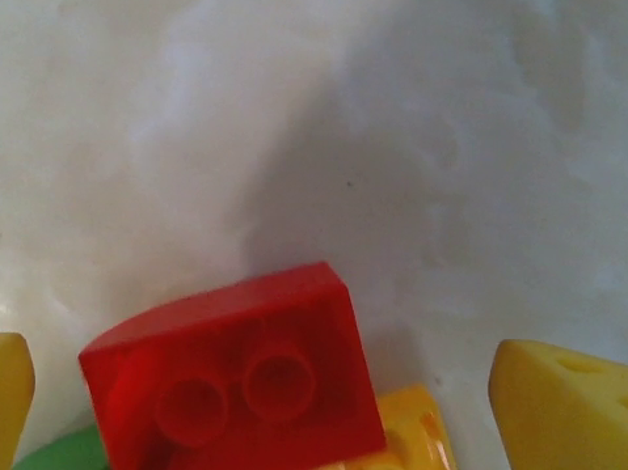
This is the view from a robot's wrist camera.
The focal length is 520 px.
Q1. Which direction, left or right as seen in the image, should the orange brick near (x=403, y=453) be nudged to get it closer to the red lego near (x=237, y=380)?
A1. left

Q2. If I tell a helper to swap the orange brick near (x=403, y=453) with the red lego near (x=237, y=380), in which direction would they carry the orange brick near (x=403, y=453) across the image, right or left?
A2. left

